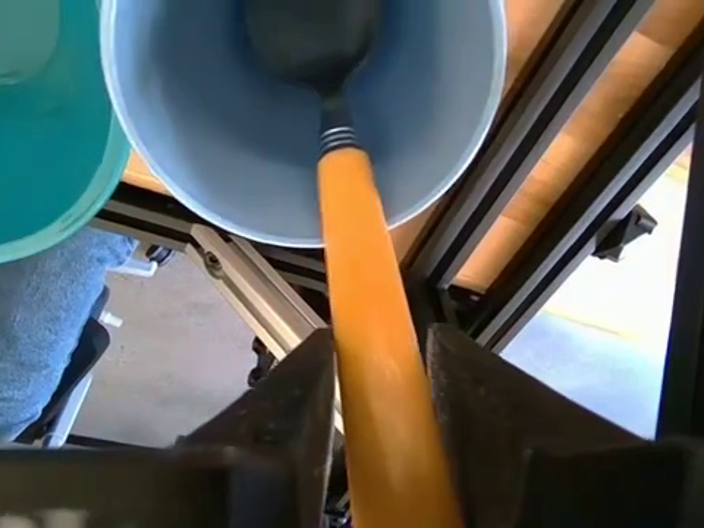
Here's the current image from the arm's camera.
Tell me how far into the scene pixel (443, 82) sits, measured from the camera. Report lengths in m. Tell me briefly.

Pixel (443, 82) has a depth from the camera of 0.108 m.

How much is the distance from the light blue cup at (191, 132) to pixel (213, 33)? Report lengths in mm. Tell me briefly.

The light blue cup at (191, 132) and pixel (213, 33) are 31 mm apart.

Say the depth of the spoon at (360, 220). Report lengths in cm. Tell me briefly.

The spoon at (360, 220) has a depth from the camera of 10.5 cm.

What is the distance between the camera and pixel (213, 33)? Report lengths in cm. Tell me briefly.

Looking through the camera, pixel (213, 33) is about 12.1 cm away.

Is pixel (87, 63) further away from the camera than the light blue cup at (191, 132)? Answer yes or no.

yes

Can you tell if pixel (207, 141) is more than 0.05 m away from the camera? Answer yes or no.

yes

